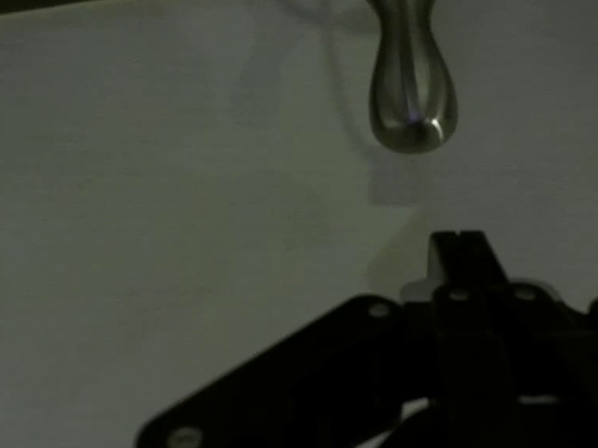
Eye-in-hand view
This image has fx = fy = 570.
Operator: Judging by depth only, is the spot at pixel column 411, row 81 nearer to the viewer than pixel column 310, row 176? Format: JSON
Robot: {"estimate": true}
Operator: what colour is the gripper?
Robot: black
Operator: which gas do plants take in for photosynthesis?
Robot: carbon dioxide
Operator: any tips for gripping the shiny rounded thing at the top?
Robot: grip gently but firmly, it may be slippery
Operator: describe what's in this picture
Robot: A dim wrist-camera view of a dark gripper in front of a pale flat surface, with a shiny metal piece with a rounded end coming in from the top.
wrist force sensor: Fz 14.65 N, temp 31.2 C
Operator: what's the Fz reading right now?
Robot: 14.65 N
